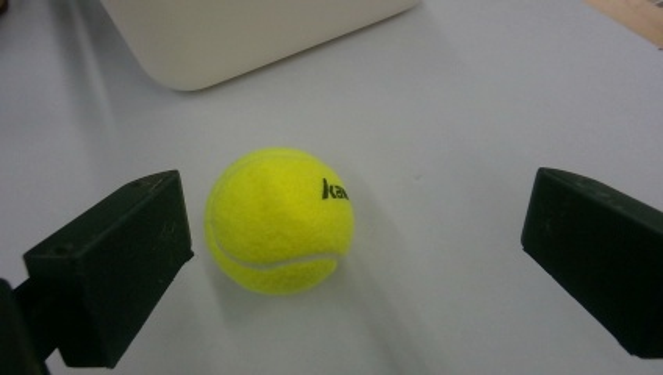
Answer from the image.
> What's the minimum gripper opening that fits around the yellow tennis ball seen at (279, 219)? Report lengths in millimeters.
About 61mm
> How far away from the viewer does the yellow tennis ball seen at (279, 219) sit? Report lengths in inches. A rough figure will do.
About 5in
